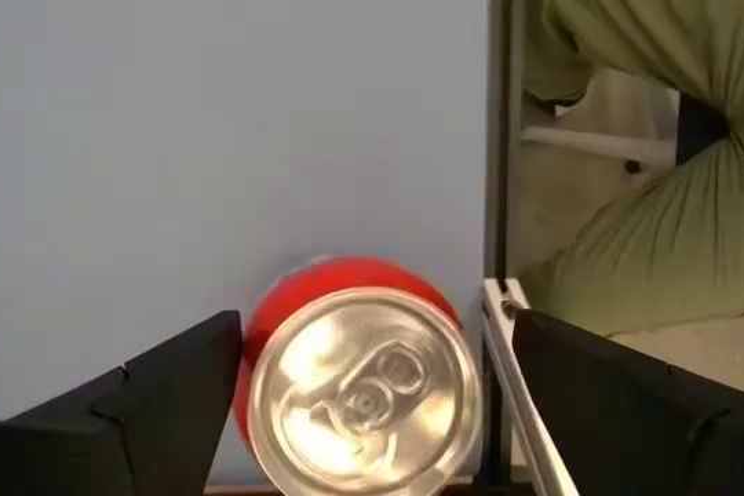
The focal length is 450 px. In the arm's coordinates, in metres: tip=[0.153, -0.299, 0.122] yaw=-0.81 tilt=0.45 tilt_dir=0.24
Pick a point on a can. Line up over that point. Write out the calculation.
Can: pixel (358, 386)
Going straight down, the gripper lands at: (378, 331)
Error right in the image ≈ -0.006 m
Error up in the image ≈ -0.012 m
Image right, in the arm's axes = (cos(yaw), sin(yaw)) = (cos(-0.81), sin(-0.81)) = (0.689, -0.724)
Image up, in the arm's axes = (-sin(yaw), cos(yaw)) = (0.724, 0.689)
Move = error right × image right + error up × image up = -0.006 × (0.689, -0.724) + (-0.012) × (0.724, 0.689) = (-0.013, -0.004) m
Goal = tip + move = (0.153, -0.299) + (-0.013, -0.004) = (0.140, -0.303) m
Distance to move = √((-0.013)² + (-0.004)²) = 0.014 m
Lined up already (within 0.02 m)? 0.014 < 0.02, so yes
